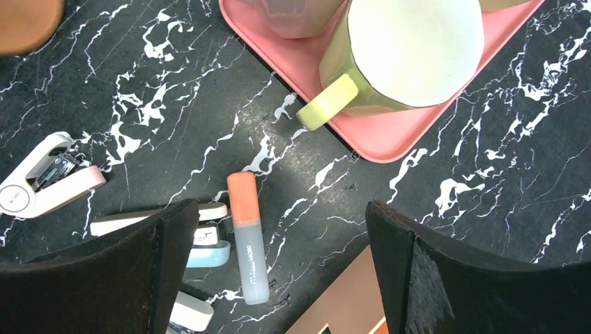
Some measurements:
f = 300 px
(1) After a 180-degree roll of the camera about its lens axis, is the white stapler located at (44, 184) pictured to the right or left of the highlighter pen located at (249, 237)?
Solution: right
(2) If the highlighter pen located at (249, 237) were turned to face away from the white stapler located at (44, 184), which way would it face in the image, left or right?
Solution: right
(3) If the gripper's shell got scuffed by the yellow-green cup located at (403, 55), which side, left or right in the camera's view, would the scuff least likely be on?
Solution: left
